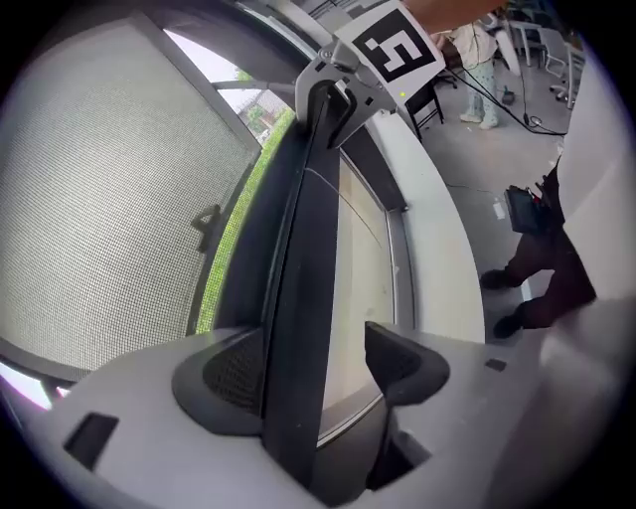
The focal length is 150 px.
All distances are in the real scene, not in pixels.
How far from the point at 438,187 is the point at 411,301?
0.676 m

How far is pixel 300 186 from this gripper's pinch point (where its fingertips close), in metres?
0.116

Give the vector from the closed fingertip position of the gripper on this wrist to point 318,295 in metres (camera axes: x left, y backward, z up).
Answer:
(0.007, -0.015, 0.017)

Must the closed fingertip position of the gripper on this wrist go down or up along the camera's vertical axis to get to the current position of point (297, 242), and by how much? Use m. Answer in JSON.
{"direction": "up", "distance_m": 0.062}

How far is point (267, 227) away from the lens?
107 millimetres

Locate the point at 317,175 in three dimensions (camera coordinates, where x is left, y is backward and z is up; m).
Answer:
(-0.001, -0.146, 0.081)

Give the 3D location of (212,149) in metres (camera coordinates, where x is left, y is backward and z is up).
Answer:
(0.332, -0.364, 0.329)

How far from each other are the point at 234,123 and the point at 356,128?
0.517m

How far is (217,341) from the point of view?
0.174 feet

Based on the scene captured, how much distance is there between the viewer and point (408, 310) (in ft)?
1.883

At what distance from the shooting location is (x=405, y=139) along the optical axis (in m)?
0.965

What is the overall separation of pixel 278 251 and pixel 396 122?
1.832 m

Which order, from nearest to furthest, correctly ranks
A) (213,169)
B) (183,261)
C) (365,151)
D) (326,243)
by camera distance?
(326,243) < (183,261) < (213,169) < (365,151)

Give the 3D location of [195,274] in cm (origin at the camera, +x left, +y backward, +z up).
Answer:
(29.2, -30.1, -5.2)

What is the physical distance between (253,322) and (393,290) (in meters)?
0.707

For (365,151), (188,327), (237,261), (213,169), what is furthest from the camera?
(365,151)

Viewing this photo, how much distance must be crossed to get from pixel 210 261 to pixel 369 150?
26.09 inches

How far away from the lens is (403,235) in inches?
28.67

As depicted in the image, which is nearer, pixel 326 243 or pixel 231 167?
pixel 326 243

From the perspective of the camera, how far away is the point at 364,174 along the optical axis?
0.623 m

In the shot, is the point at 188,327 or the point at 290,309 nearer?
the point at 290,309

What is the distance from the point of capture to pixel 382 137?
3.770ft

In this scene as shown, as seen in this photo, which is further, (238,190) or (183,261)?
(238,190)

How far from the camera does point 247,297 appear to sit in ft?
0.298

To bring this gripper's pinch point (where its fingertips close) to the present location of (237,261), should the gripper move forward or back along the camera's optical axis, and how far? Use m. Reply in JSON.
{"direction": "back", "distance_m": 0.021}

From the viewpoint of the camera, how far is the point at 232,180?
0.423 m

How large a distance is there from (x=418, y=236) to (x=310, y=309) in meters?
0.800
